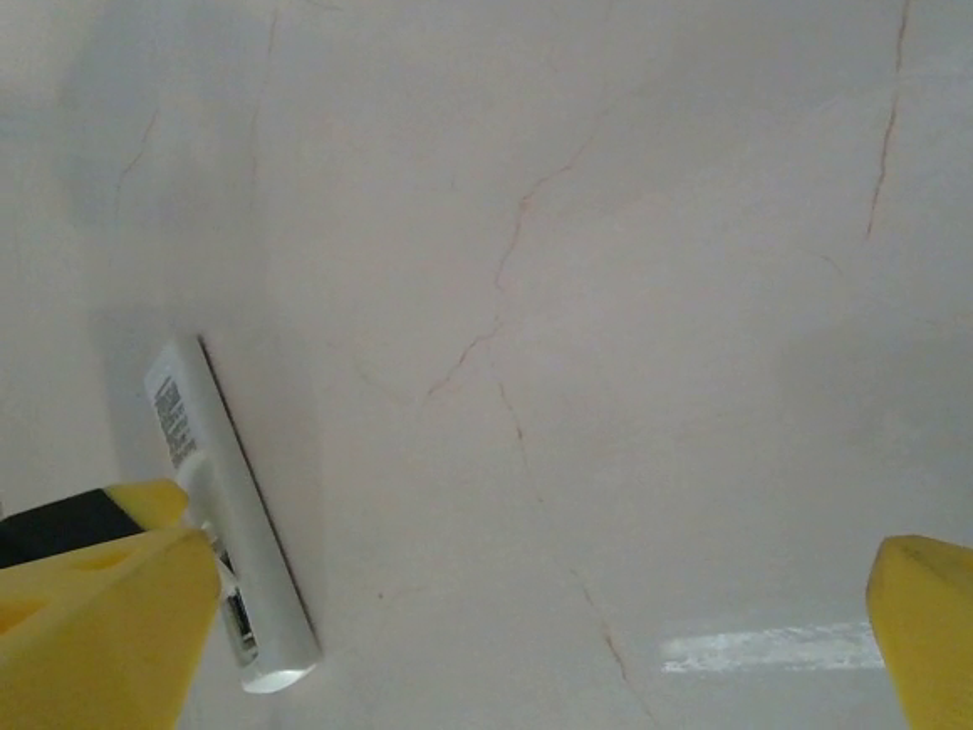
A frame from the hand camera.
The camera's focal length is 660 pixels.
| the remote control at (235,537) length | 18.0cm. |
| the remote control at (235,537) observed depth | 31.5cm. |
